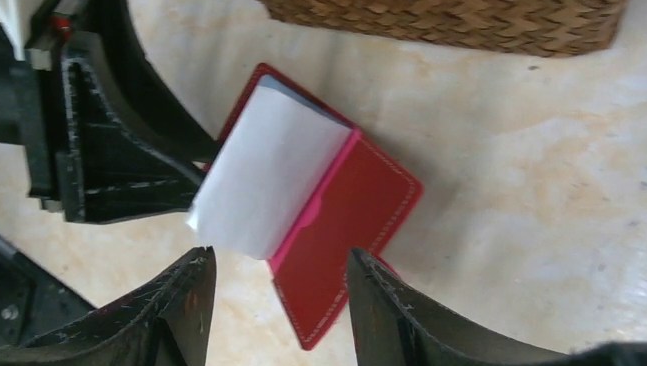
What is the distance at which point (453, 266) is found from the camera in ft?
0.78

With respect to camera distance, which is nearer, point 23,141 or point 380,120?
point 23,141

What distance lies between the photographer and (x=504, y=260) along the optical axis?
0.23m

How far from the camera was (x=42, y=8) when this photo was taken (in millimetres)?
179

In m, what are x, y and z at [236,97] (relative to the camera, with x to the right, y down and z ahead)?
(-0.061, -0.059, 0.297)

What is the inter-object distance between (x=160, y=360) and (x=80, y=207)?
168 millimetres

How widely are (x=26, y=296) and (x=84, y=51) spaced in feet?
1.05

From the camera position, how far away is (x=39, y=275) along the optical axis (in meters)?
0.39

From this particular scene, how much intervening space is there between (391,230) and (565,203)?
88mm

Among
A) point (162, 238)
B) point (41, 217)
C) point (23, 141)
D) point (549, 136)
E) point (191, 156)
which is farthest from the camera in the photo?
point (41, 217)

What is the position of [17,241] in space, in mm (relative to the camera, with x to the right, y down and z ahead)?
(-305, 58, 403)

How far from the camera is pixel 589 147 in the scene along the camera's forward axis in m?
0.21

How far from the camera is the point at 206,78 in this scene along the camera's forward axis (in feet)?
1.01

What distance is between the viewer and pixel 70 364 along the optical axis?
47 millimetres

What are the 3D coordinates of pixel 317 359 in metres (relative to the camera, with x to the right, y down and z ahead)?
(-0.004, 0.111, 0.268)

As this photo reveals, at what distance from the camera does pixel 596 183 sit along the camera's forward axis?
212mm

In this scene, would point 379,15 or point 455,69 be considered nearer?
point 379,15

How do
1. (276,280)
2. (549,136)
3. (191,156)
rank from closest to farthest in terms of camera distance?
1. (549,136)
2. (276,280)
3. (191,156)

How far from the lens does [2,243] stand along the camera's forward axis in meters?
0.42

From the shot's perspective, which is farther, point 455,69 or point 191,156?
point 191,156

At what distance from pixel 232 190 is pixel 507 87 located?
0.15 meters

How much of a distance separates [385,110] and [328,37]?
6.0cm

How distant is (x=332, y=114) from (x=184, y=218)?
137 mm
